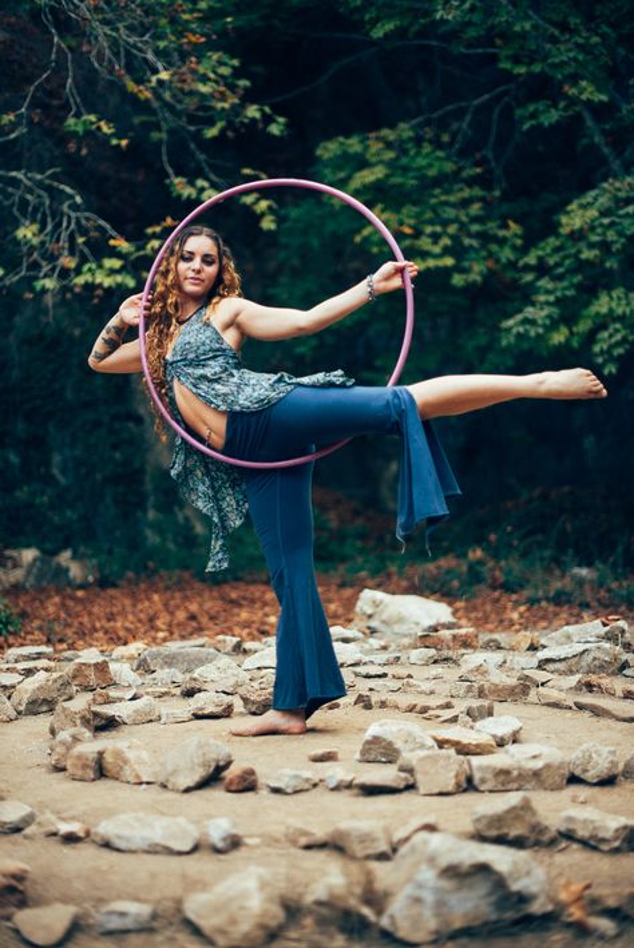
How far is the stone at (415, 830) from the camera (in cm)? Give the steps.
Edge pixels: (391, 843), (436, 820)
Physical size ≈ 14.1 cm
Size in pixels = √((436 - 391)² + (843 - 820)²) = 51 px
Focal length ≈ 1120 px
Distance from the camera = focal length · physical size / size in pixels = 1120 · 14.1 / 51 = 309.6 cm
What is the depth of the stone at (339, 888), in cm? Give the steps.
Edge pixels: (306, 891), (375, 891)
Physical size ≈ 17.8 cm
Size in pixels = 375 - 306 = 69 px
Distance from the camera = focal length · physical size / size in pixels = 1120 · 17.8 / 69 = 288.9 cm
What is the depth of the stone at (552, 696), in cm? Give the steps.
Edge pixels: (536, 695), (572, 701)
Physical size ≈ 17.3 cm
Size in pixels = √((572 - 536)² + (701 - 695)²) = 36 px
Distance from the camera = focal length · physical size / size in pixels = 1120 · 17.3 / 36 = 538.2 cm
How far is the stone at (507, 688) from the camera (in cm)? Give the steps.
Edge pixels: (477, 690), (531, 690)
Physical size ≈ 25.5 cm
Size in pixels = 531 - 477 = 54 px
Distance from the camera = focal length · physical size / size in pixels = 1120 · 25.5 / 54 = 528.9 cm
